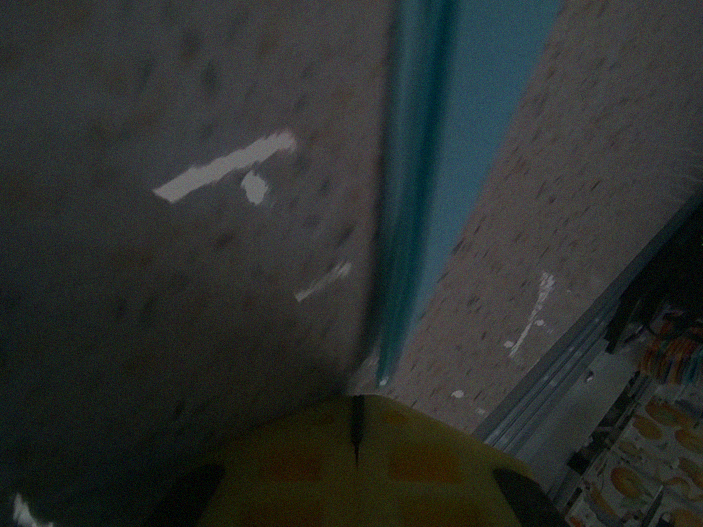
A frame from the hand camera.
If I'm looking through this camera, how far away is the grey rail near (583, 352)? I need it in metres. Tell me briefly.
Estimated at 0.284 meters.
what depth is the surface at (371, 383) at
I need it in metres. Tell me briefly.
Depth: 0.099 meters.
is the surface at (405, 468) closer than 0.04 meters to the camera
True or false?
false
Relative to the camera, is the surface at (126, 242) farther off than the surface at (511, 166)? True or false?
false
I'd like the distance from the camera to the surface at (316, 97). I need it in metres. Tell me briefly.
Somewhere near 0.053 meters.
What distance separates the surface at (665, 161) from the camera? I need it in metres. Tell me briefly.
About 0.201 meters.
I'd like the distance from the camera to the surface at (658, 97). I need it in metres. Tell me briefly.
Roughly 0.148 meters.
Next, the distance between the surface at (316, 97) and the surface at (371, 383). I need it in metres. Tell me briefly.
Somewhere around 0.067 meters.
